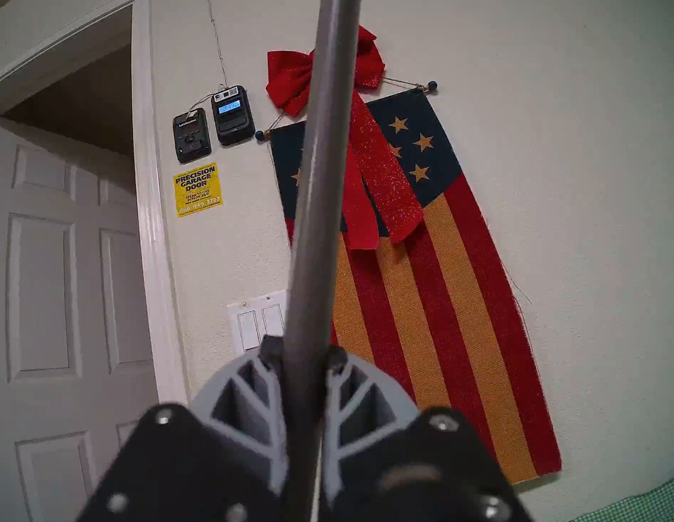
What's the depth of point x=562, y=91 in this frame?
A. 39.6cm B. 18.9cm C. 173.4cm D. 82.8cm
B
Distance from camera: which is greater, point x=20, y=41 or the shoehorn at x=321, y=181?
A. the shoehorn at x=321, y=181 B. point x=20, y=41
B
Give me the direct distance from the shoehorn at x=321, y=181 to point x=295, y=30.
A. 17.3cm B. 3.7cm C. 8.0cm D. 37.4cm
A
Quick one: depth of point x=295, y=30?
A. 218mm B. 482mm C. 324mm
A
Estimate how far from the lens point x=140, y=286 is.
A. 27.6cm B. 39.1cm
A
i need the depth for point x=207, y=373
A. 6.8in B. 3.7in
A
